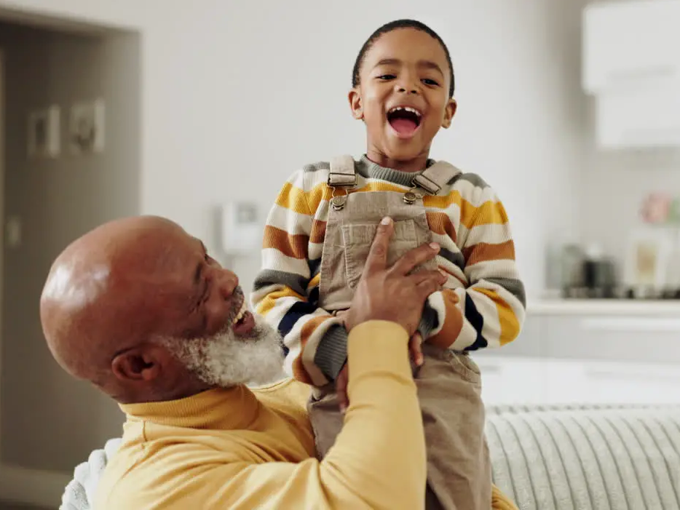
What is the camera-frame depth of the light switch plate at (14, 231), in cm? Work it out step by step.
Edge pixels: (13, 214), (13, 248)
Physical size across the line of sight ≈ 15.5 cm
Size in the image = 248 − 214 = 34 px
Focal length ≈ 970 px
Distance = focal length × physical size ÷ size in the image = 970 × 15.5 ÷ 34 = 442.2 cm
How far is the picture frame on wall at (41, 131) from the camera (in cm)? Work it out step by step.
Edge pixels: (50, 105), (49, 157)
Physical size across the line of sight ≈ 23.1 cm
Size in the image = √((50 − 49)² + (157 − 105)²) = 52 px
Distance = focal length × physical size ÷ size in the image = 970 × 23.1 ÷ 52 = 430.9 cm
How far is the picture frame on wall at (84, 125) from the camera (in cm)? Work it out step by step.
Edge pixels: (89, 99), (89, 153)
Physical size across the line of sight ≈ 21.3 cm
Size in the image = 153 − 99 = 54 px
Distance = focal length × physical size ÷ size in the image = 970 × 21.3 ÷ 54 = 382.6 cm
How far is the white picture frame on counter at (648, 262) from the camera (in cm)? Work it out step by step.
Edge pixels: (644, 227), (643, 290)
Physical size across the line of sight ≈ 31.1 cm
Size in the image = √((644 − 643)² + (290 − 227)²) = 63 px
Distance = focal length × physical size ÷ size in the image = 970 × 31.1 ÷ 63 = 478.8 cm
